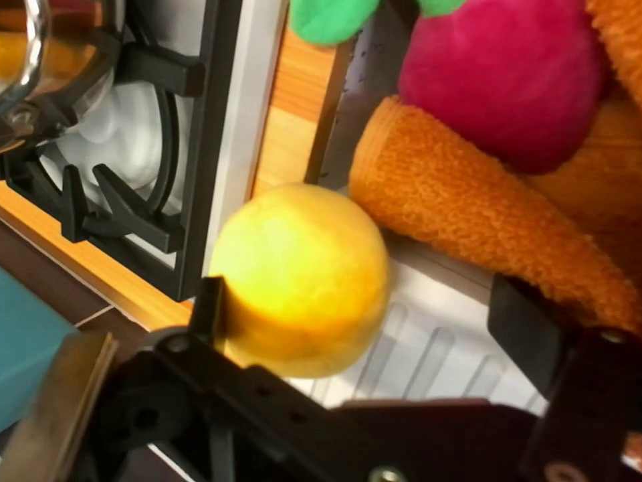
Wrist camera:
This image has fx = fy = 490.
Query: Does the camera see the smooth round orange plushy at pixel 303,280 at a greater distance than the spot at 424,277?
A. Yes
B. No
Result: B
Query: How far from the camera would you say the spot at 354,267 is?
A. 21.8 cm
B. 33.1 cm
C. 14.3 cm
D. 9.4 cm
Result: C
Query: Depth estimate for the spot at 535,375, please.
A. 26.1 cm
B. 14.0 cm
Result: B
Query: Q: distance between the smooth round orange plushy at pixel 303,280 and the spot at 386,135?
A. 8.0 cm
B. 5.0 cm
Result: B
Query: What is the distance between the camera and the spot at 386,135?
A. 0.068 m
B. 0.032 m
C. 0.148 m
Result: C
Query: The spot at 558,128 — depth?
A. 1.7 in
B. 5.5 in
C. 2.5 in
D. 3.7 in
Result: B
